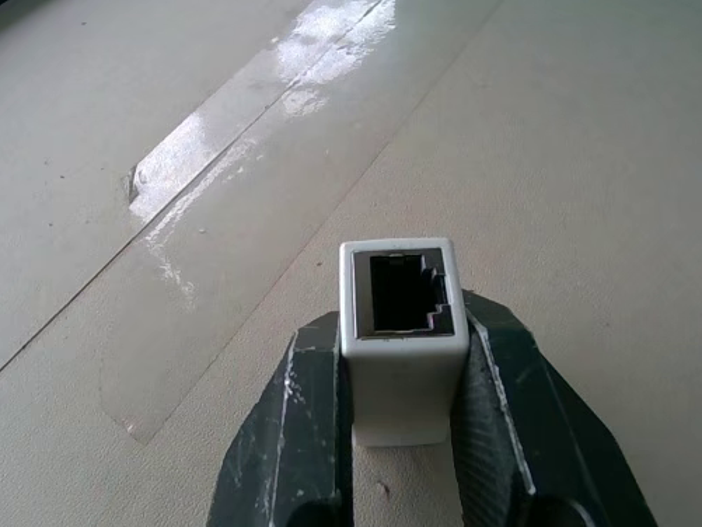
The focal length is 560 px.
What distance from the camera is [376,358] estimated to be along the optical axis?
78 mm

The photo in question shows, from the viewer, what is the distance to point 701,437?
0.094 m

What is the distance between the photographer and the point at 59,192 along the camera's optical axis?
0.157m

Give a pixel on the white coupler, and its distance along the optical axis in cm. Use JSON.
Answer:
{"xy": [402, 334], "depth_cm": 8.0}

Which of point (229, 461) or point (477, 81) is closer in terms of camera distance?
point (229, 461)

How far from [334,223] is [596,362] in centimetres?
6.8

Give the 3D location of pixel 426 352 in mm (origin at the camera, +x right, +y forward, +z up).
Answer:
(11, 78, -13)

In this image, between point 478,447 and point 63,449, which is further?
point 63,449

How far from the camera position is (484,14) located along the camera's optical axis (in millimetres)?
189

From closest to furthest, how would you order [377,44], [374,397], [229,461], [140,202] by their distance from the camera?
[229,461] < [374,397] < [140,202] < [377,44]

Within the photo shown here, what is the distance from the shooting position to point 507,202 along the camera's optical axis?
0.442 feet

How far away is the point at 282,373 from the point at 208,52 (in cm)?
15.8

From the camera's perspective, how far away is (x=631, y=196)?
13.1 cm

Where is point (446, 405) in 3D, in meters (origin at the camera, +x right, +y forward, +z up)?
(0.016, 0.090, -0.023)

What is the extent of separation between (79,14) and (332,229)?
16.6 centimetres

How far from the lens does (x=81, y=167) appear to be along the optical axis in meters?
0.163

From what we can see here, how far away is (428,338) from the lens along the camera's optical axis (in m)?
0.078

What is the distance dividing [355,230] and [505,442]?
0.082 meters
